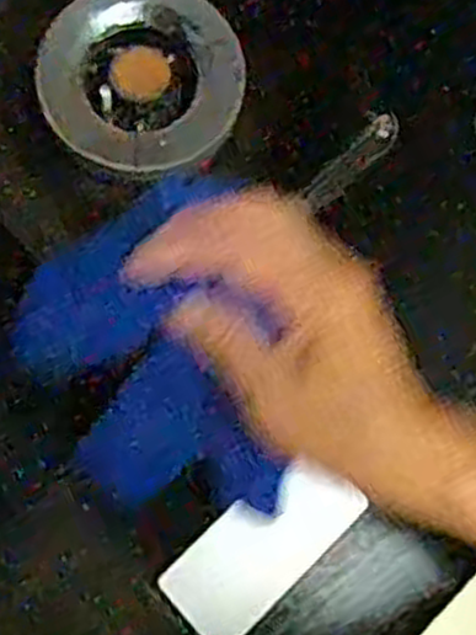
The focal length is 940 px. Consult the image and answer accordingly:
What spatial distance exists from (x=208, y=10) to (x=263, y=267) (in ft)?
0.605

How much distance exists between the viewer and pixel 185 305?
0.353 m

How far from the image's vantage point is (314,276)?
34.9 centimetres

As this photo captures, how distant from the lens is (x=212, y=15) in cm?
46.8

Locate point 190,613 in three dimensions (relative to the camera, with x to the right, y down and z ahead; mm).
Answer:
(-23, 133, 445)

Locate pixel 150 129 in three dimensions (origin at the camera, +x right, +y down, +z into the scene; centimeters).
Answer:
(-4.4, -9.4, 46.4)

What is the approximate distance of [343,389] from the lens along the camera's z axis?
351mm

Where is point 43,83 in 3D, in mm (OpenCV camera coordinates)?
(-96, -115, 450)

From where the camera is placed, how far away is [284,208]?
0.356m

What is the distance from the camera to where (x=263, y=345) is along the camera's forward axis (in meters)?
0.353

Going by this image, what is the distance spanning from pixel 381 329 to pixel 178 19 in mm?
207

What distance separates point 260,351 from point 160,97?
0.173 meters

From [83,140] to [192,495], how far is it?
0.581ft

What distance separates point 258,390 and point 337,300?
4.5cm

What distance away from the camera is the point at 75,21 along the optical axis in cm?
46.0

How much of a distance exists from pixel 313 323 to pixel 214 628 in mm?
172

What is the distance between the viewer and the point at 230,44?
1.539ft

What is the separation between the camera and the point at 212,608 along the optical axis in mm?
446
